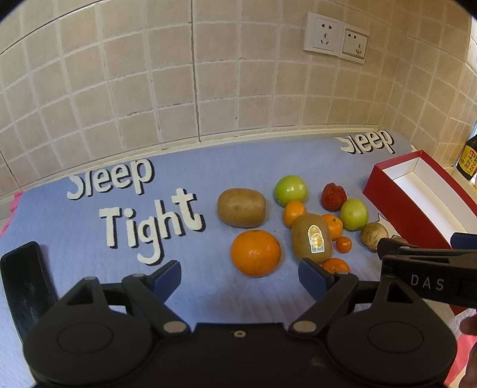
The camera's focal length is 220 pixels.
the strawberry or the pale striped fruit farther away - the strawberry
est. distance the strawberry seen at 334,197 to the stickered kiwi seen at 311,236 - 4.3 in
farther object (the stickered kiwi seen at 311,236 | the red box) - the red box
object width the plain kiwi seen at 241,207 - 2.6 in
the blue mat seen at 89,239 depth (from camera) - 10.9 in
